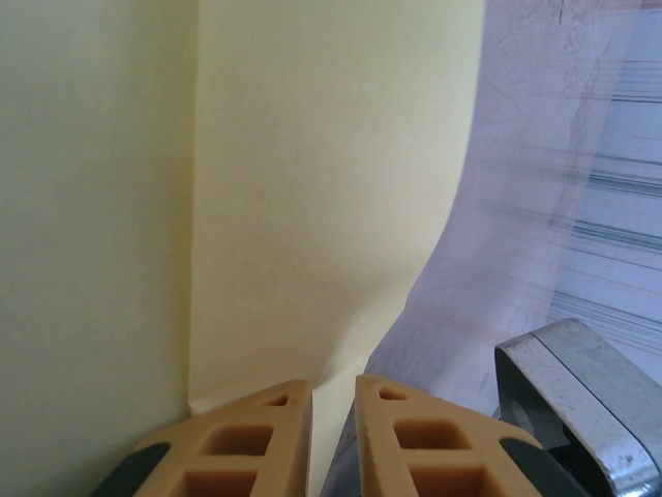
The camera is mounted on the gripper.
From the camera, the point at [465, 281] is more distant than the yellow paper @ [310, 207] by 112 mm.
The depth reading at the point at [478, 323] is 245 mm.
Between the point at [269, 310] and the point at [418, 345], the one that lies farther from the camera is the point at [418, 345].
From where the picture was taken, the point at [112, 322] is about 58 mm away.
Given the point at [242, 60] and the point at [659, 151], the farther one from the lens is the point at [659, 151].
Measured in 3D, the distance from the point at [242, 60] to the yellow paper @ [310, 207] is 33 mm.
